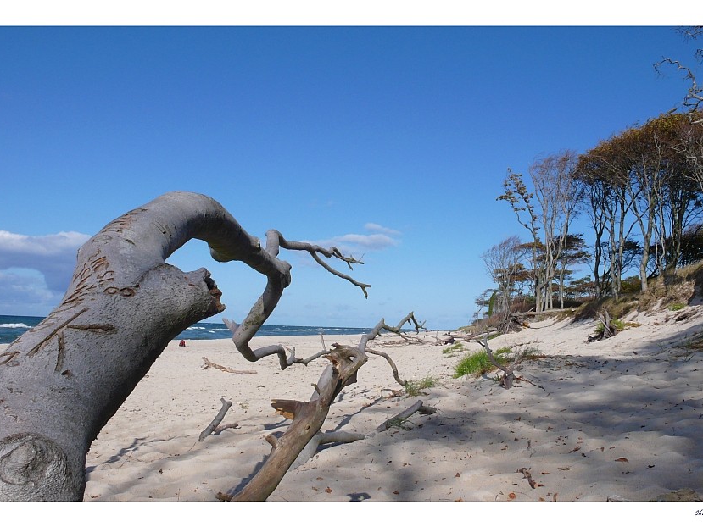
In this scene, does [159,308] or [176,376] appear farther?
[176,376]

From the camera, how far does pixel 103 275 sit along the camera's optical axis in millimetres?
1346

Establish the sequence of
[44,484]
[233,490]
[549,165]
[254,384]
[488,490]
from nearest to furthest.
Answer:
[44,484] → [488,490] → [233,490] → [254,384] → [549,165]

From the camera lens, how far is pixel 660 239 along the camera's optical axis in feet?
79.4

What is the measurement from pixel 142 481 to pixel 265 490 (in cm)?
221

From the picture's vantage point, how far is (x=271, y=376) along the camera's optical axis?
36.9 feet

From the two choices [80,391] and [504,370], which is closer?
[80,391]

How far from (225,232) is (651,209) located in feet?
81.1

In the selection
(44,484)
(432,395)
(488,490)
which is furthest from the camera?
(432,395)

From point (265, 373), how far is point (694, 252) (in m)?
27.7

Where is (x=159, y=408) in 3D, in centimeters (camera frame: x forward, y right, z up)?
(763, -300, -228)

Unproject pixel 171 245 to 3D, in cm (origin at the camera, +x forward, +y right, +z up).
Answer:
(166, -61, 6)

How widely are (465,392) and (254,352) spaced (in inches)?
110

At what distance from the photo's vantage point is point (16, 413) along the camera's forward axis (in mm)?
1051

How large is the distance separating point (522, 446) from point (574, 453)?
406 mm

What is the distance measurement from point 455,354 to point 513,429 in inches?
341

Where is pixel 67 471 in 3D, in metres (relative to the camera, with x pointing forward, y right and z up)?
(1.05, -0.60, -0.44)

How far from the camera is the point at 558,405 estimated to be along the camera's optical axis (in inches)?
182

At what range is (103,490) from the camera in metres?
3.54

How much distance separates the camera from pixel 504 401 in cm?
501

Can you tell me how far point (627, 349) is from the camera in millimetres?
7974

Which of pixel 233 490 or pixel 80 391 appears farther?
pixel 233 490

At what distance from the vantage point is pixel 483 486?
2.96m
